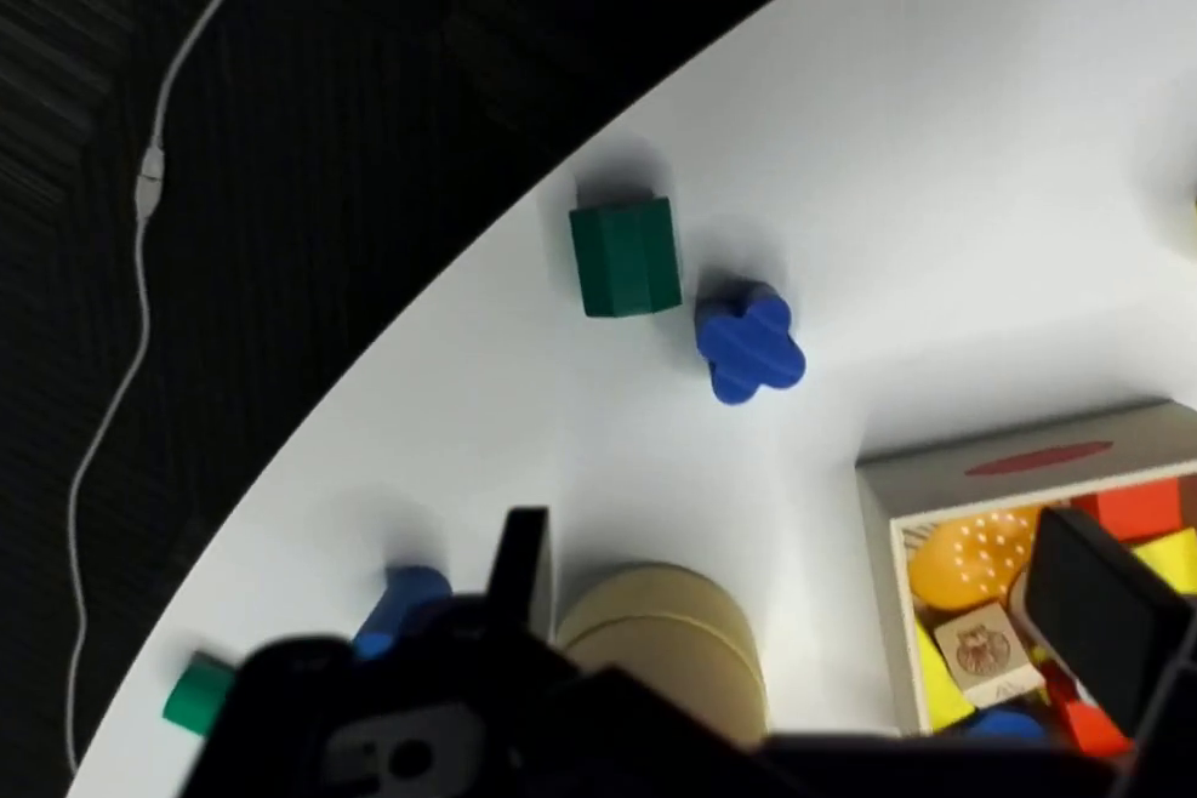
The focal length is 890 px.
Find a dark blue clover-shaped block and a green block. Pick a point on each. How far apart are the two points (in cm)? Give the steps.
Dark blue clover-shaped block: pixel (751, 353), depth ≈ 33.4 cm
Green block: pixel (621, 234), depth ≈ 31.5 cm
Offset in the image plane ≈ 6.3 cm
Depth offset = 33.4 − 31.5 = 1.9 cm
Straight-line distance = √(offset in the image plane² + depth offset²) = √(6.3² + 1.9²) = 6.6 cm
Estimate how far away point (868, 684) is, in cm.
41.6
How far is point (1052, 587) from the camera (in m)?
0.151
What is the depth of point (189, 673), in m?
0.412
